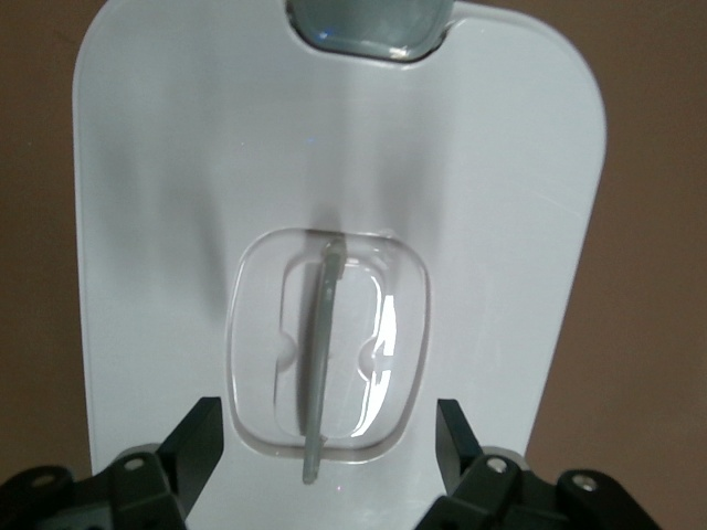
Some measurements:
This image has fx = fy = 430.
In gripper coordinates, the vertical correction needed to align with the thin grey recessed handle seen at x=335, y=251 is 6.7 centimeters up.
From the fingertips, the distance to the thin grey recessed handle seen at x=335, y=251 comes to 8.4 centimeters.
